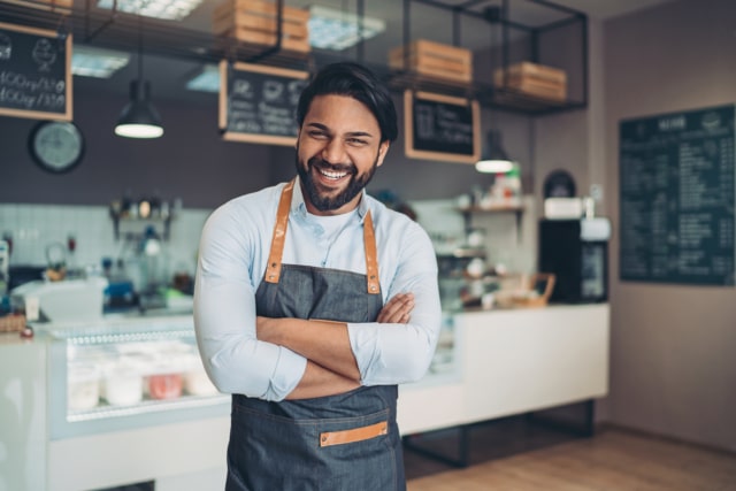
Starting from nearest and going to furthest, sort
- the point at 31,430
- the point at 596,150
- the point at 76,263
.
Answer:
1. the point at 31,430
2. the point at 596,150
3. the point at 76,263

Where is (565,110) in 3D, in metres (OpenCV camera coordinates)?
(1.56, -1.06, 5.25)

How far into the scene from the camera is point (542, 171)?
5395mm

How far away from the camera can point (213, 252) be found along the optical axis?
1420 millimetres

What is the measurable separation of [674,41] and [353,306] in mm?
4207

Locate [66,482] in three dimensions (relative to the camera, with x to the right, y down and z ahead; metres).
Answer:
(-1.22, 0.96, 2.68)

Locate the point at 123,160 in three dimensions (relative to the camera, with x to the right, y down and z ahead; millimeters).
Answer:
(-2688, -936, 7320)

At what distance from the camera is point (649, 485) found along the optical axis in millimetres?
3730

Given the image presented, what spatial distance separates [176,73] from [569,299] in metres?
4.28

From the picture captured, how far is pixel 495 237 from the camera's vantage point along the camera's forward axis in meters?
5.65

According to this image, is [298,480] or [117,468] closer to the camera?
[298,480]

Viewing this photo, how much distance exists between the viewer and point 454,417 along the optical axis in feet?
12.8

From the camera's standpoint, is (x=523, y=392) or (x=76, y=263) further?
(x=76, y=263)

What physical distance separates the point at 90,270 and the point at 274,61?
6.14 feet

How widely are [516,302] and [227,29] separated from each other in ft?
8.46

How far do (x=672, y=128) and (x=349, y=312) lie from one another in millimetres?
4035

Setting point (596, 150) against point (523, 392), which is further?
point (596, 150)

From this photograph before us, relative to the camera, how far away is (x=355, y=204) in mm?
1581

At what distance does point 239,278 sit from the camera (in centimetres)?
143

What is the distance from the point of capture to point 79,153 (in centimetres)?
700

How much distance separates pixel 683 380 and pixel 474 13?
3013 mm

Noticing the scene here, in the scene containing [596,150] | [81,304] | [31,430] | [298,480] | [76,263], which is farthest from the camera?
[76,263]

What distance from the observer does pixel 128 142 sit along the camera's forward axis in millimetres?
7383
